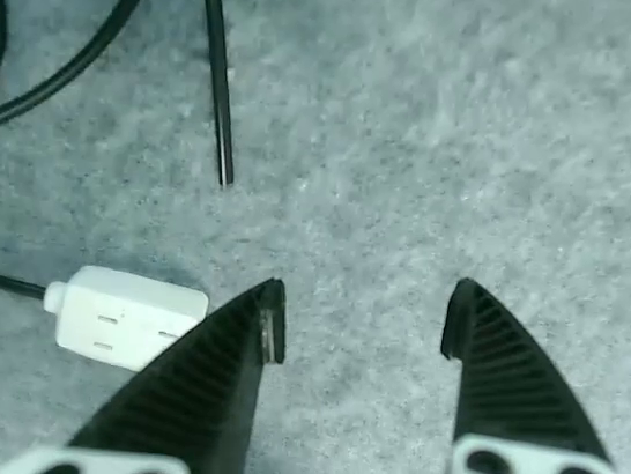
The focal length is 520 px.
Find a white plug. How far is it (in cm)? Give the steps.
Location: (120, 319)
Opposite edges: (110, 363), (132, 274)
Size in pixels = √((132 − 110)² + (363 − 274)²) = 92 px
Actual size ≈ 3.2 cm
Depth = focal length × actual size / size in pixels = 520 × 3.2 / 92 = 18.1 cm
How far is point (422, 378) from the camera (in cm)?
21.5
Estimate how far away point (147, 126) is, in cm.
17.4
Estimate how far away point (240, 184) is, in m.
0.182
